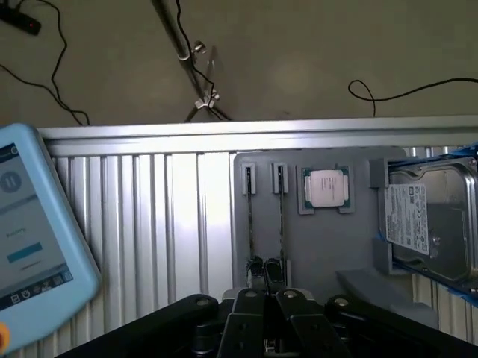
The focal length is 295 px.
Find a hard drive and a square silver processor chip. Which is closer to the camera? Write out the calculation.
Hard drive: at (425, 225), depth ≈ 24.9 cm
Square silver processor chip: at (326, 188), depth ≈ 33.2 cm
Compare the depths: 24.9 < 33.2
Answer: hard drive
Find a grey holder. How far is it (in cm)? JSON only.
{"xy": [328, 247], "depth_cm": 34.3}
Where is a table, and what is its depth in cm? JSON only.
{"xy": [165, 225], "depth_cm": 35.5}
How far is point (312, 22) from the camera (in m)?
1.22
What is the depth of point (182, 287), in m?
0.35
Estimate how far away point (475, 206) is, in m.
0.20
